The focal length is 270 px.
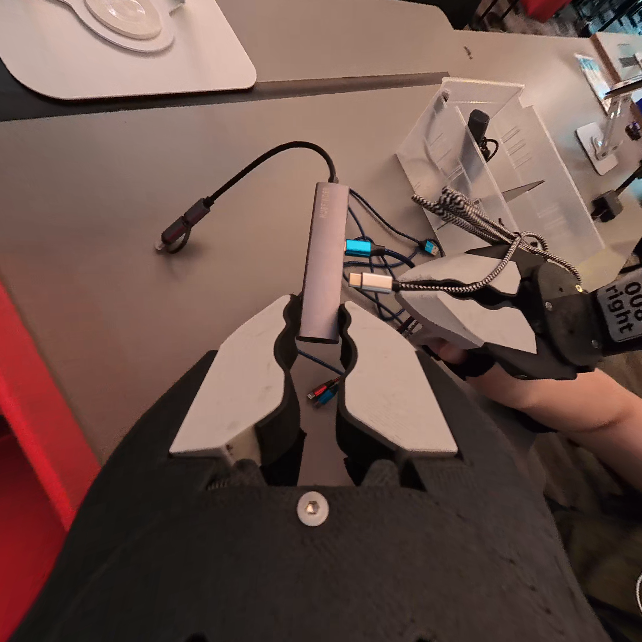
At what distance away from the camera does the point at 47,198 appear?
0.21m

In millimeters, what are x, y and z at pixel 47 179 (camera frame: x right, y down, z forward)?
(-216, -112, 213)

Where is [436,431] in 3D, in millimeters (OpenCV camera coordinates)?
(29, 28, 67)

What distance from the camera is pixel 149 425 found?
6.9 centimetres

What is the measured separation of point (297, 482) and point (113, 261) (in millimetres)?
245

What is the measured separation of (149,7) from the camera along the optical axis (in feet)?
0.89

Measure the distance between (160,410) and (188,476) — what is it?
23mm

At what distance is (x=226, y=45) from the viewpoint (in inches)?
12.33

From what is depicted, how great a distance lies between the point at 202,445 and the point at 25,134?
310mm

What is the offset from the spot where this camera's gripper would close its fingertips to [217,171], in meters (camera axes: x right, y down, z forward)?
(-0.106, -0.144, 0.133)

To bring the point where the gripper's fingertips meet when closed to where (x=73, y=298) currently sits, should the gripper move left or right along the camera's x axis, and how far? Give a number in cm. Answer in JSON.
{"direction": "left", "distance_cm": 18.7}

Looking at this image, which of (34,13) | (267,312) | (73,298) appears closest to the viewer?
(267,312)

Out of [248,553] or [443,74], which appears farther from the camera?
[443,74]

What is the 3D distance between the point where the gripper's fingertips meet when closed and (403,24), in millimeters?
664

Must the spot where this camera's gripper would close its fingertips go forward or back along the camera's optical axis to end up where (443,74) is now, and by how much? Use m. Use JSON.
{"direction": "forward", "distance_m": 0.377}

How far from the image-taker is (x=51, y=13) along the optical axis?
239 mm

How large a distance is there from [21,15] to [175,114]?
0.414 feet

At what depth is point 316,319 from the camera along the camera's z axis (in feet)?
0.46

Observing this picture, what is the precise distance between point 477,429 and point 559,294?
173 mm

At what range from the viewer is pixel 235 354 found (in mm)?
92

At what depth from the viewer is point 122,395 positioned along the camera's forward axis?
20.3 centimetres

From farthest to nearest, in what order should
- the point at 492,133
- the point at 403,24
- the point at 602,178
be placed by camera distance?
the point at 602,178 > the point at 403,24 > the point at 492,133

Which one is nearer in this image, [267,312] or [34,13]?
[267,312]

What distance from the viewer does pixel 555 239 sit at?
444mm

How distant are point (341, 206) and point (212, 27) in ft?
1.10

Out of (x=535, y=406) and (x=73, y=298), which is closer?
(x=73, y=298)

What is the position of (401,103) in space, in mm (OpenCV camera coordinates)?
(133, -357, 442)
